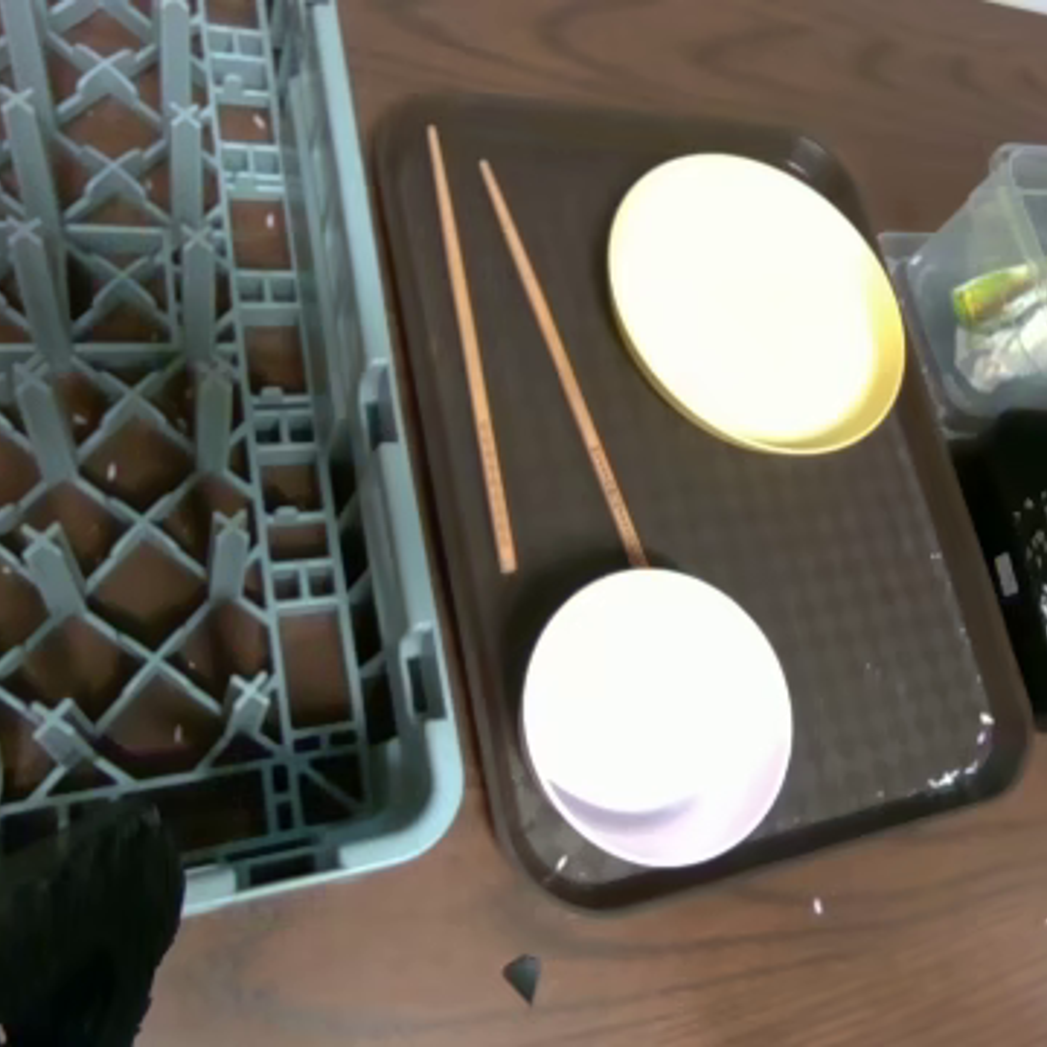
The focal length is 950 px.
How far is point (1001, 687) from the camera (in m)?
0.512
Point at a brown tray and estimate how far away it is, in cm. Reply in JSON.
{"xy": [827, 539], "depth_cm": 50.6}
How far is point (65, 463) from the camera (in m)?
0.347
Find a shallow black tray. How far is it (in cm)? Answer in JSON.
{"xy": [1007, 463], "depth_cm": 57.4}
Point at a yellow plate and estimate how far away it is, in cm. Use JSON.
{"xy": [751, 280], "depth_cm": 54.0}
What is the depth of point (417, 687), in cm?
32.2
